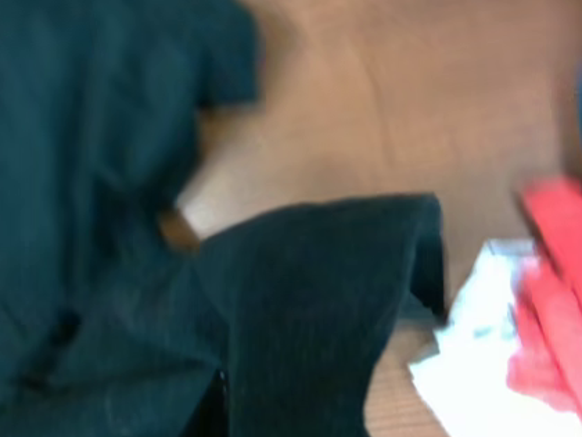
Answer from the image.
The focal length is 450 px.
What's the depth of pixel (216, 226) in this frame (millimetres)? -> 326 mm.
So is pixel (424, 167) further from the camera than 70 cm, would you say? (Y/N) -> N.
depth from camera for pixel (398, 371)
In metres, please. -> 0.300 m.
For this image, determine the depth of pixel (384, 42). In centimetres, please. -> 30.3 cm.
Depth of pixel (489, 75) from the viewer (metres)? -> 0.290 m.
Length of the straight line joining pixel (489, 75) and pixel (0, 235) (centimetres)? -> 37.8 cm.
